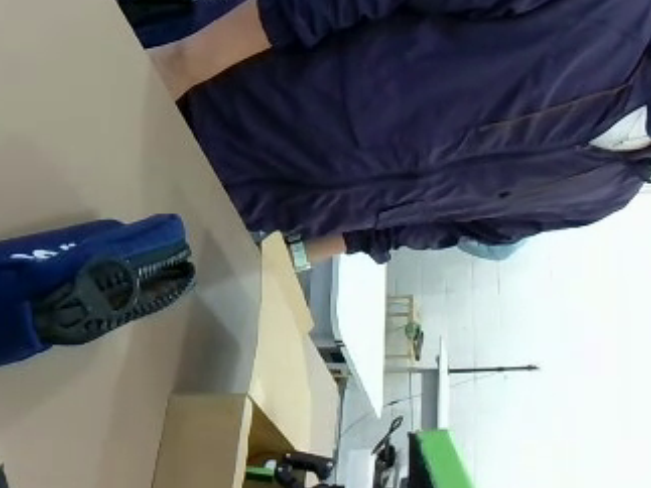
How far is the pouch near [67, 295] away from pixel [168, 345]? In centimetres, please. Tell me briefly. approx 32.3 cm
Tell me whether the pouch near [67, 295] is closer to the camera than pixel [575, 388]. Yes.
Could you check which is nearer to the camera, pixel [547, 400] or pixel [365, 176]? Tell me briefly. Pixel [365, 176], it seems.
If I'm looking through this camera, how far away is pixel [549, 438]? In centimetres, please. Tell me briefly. The camera is 437.6 cm from pixel [549, 438].
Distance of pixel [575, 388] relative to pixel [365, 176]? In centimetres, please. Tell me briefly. Best guess: 405.0 cm.
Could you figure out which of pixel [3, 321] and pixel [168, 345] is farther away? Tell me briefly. Looks like pixel [168, 345].
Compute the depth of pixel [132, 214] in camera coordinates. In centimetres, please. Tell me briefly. Maybe 66.3 cm.
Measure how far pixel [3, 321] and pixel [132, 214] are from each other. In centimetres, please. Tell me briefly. approx 26.9 cm
